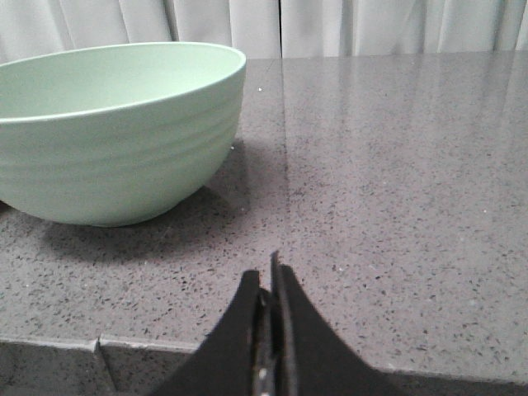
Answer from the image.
How far to the side of the end effector does the bowl at (114, 131) lie?
a. 8 cm to the right
b. 8 cm to the left
=> b.
How far does the arm still need to advance before the fingertips are even with the bowl at (114, 131)?
a. 10 cm
b. 19 cm
c. 38 cm
d. 76 cm
=> a.
